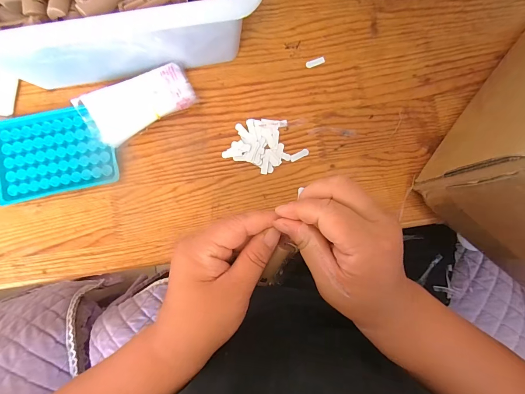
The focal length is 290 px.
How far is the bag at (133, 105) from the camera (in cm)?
32.0
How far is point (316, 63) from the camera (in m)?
0.335
